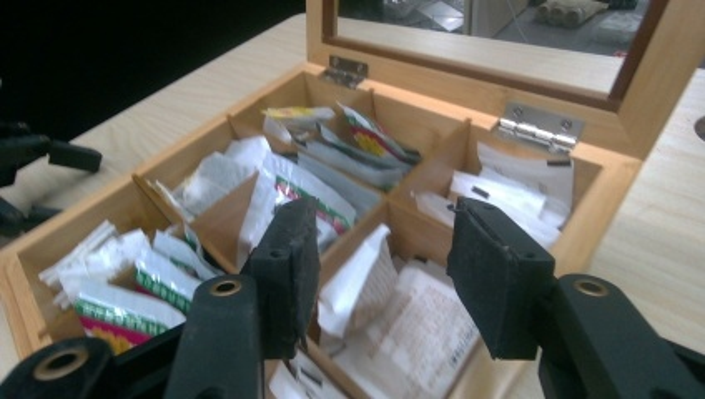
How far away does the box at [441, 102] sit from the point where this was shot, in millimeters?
Roughly 212 mm.
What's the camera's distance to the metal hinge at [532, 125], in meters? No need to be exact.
Depth: 0.18 m.
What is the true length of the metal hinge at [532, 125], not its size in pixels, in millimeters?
My estimate is 36 mm.
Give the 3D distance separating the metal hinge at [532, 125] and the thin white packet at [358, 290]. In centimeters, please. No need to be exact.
The distance is about 12 cm.
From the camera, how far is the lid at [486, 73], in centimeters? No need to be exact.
Roughly 19 cm from the viewpoint.
